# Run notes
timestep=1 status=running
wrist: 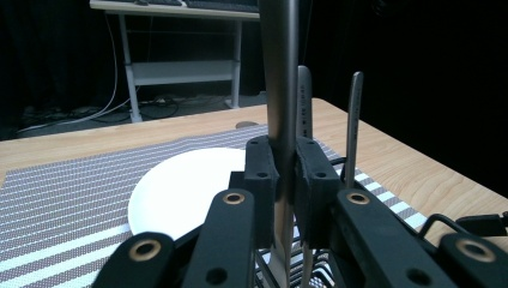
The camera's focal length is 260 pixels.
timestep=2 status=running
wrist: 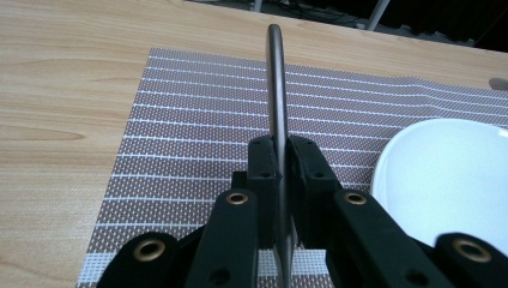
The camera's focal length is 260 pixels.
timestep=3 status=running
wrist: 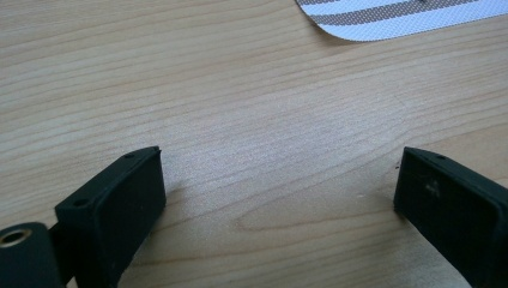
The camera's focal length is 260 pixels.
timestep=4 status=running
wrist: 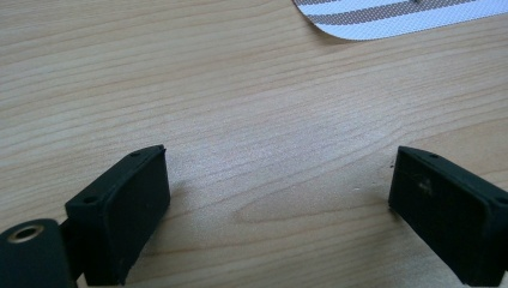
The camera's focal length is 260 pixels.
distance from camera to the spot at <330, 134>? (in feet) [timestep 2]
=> Its depth is about 0.6 ft.
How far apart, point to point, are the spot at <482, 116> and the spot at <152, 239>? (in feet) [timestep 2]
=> Estimated: 0.9 ft.
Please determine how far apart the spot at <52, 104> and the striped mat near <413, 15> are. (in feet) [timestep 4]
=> ~0.7 ft
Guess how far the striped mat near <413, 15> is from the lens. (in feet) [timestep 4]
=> 0.5 ft.
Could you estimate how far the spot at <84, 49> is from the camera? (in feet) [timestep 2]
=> Its depth is about 0.6 ft.
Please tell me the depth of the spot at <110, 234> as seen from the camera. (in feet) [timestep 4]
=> About 0.2 ft from the camera.
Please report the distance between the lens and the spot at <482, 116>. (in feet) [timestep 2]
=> It's 0.7 ft away.
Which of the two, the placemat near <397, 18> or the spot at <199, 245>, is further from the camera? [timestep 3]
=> It's the placemat near <397, 18>.
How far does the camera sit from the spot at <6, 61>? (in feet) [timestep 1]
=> The camera is 4.6 ft from the spot at <6, 61>.
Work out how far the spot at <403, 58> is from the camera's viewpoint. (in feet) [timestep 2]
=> The spot at <403, 58> sits about 0.9 ft away.
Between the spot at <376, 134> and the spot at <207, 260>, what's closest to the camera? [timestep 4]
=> Pretty sure it's the spot at <207, 260>.
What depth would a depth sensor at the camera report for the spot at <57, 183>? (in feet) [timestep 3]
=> The depth is 0.3 ft.
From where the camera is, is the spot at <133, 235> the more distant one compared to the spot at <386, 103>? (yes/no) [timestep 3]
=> No
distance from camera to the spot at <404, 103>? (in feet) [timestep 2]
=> Approximately 0.7 ft.
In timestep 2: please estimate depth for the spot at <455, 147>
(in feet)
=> I'd estimate 0.6 ft.
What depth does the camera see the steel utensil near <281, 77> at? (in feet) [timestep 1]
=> 0.3 ft, roughly.
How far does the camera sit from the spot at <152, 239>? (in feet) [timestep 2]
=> Maybe 0.2 ft.
